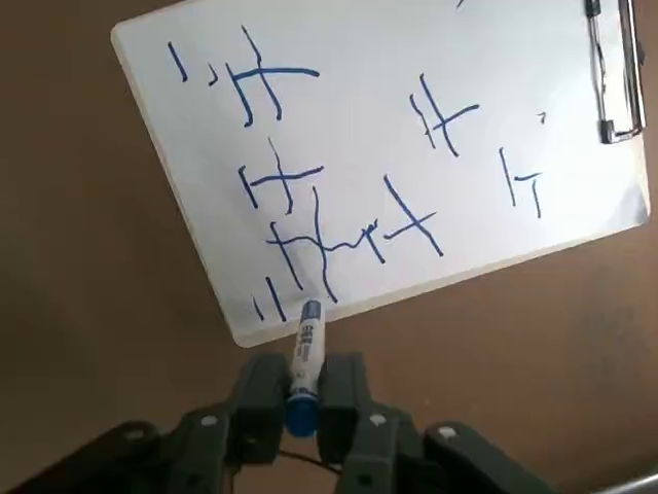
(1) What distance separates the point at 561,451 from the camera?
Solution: 32.9 centimetres
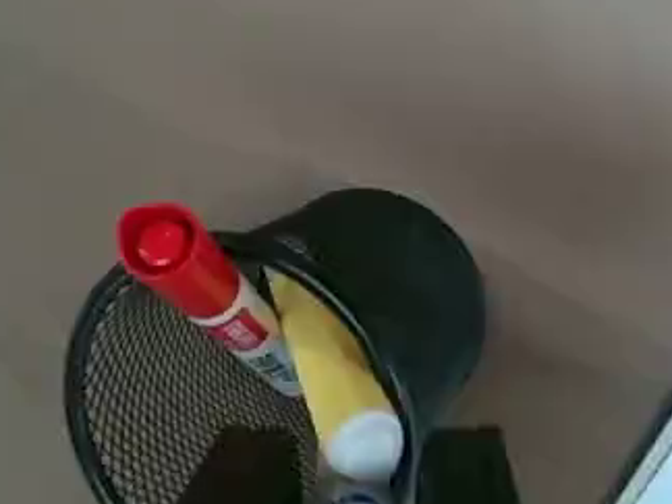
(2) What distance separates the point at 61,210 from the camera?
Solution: 31.7 centimetres
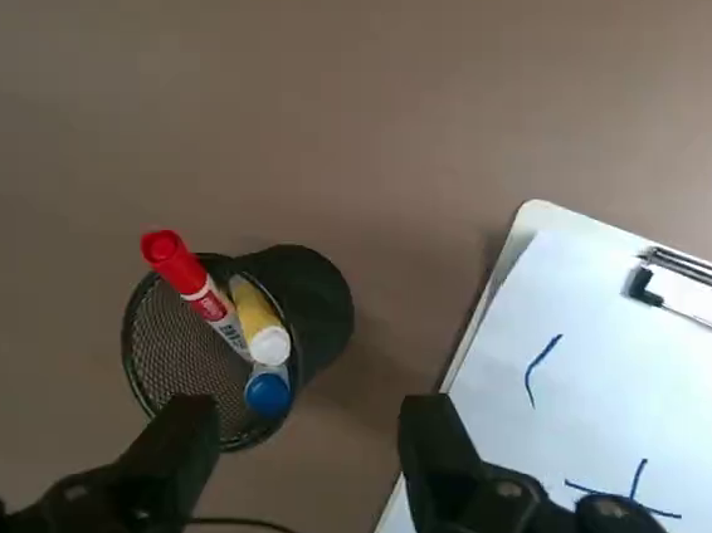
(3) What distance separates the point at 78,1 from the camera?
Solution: 32.1 centimetres
